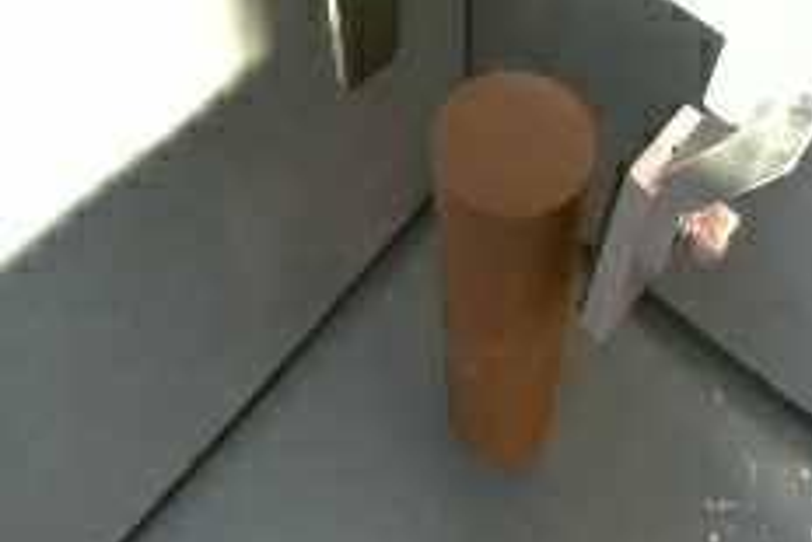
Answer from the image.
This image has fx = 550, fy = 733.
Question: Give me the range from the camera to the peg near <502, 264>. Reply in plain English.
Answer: The scene depth at the peg near <502, 264> is 13.3 cm.

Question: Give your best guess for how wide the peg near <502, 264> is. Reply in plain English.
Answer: The width across the peg near <502, 264> works out to 3.5 cm.

